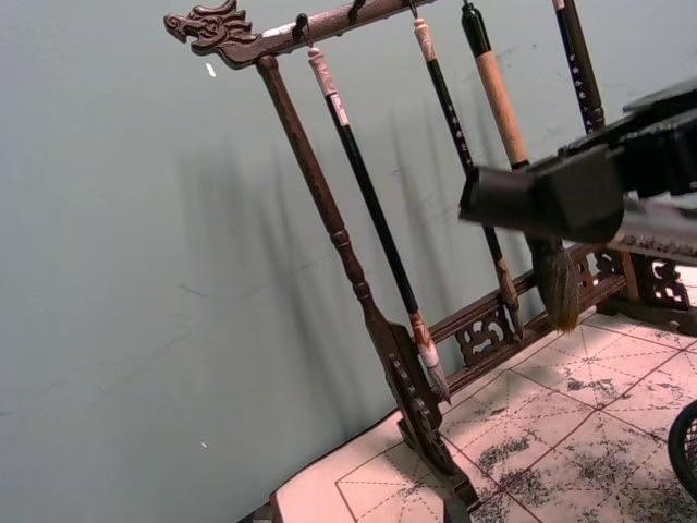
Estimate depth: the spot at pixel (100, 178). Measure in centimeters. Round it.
48 cm

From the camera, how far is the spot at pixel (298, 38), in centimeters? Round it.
36 cm

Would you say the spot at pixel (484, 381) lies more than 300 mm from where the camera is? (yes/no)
Yes

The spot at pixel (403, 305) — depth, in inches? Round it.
23 in

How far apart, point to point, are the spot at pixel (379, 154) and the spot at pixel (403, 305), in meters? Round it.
0.21 m

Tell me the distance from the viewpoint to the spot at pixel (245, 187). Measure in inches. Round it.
21 in

